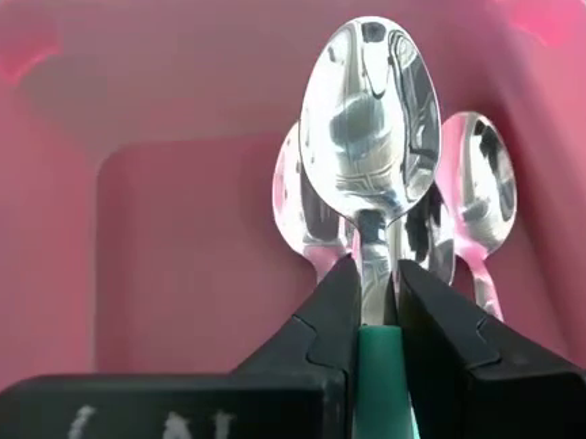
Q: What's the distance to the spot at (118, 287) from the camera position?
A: 167 millimeters
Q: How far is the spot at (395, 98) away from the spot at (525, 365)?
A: 70 millimeters
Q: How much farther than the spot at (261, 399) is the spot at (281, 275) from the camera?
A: 134 millimeters
